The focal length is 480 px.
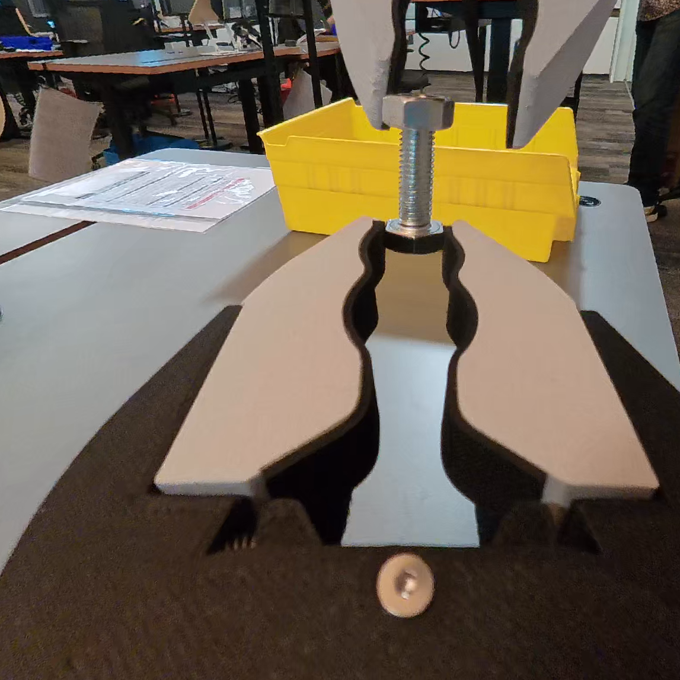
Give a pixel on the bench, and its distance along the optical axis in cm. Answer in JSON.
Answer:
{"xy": [28, 306], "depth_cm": 42.8}

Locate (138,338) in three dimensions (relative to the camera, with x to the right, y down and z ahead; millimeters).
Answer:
(-139, -8, 374)

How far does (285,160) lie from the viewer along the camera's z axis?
1.442 feet

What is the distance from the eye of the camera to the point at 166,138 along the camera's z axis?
112.18 inches

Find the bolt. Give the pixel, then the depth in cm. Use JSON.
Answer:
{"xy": [416, 169], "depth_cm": 12.1}

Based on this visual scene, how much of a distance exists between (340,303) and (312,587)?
52mm

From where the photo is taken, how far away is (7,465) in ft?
0.96

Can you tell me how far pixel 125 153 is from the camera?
2.42 meters

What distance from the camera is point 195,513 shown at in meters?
0.07

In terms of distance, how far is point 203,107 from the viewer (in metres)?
3.59

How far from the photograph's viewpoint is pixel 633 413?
7.0cm

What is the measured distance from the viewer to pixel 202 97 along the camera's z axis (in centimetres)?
359.4

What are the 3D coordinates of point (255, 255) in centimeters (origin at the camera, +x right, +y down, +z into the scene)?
(-7.7, -8.8, 46.7)

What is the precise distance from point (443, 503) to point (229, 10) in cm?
111.7

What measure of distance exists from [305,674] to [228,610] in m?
0.01
